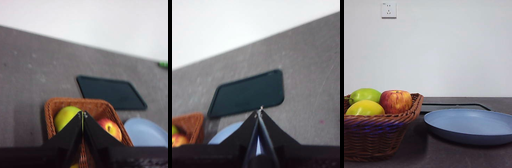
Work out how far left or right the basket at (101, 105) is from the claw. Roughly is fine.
right by 5 centimetres
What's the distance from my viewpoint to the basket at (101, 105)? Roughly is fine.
45 centimetres
